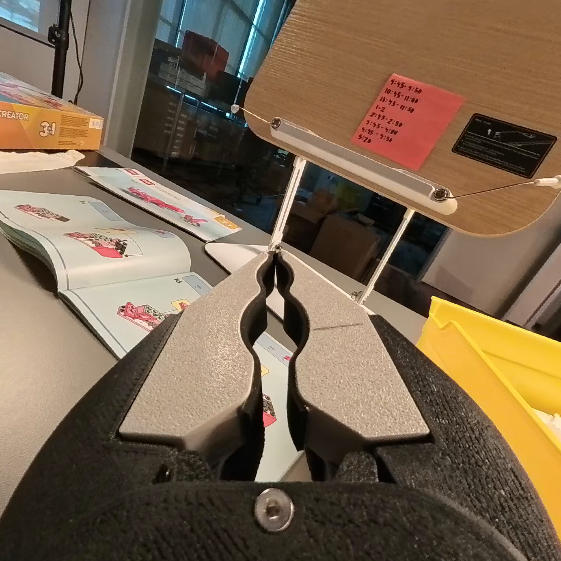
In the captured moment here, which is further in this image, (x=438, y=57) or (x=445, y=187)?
(x=438, y=57)

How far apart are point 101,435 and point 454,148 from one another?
0.350m

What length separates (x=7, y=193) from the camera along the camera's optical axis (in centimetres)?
33.5

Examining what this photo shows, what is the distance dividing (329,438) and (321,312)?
0.037 m

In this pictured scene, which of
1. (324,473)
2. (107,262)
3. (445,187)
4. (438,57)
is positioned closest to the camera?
(324,473)

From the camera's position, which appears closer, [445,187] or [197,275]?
[445,187]

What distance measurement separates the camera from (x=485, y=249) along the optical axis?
11.612ft

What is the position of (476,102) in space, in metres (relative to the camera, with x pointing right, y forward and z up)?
(0.181, 0.306, 0.164)

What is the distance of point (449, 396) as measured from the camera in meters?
0.072

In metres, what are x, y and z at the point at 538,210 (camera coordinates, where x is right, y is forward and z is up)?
(0.217, 0.278, 0.058)

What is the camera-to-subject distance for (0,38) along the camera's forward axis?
2.471m

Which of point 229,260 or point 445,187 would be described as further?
point 229,260

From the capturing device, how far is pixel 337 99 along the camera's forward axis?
358 millimetres

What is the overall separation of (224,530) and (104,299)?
0.769ft

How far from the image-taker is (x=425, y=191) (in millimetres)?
296

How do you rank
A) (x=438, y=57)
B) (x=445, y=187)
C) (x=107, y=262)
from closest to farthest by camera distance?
(x=107, y=262) < (x=445, y=187) < (x=438, y=57)

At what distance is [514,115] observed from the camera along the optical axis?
11.55 inches

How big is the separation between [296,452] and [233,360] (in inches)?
5.62

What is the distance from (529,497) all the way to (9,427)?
7.52 inches

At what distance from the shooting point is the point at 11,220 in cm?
28.6

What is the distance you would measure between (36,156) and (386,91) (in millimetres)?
439

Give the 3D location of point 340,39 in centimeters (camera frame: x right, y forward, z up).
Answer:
(6.5, 36.4, 26.5)

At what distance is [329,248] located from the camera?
2.890 meters
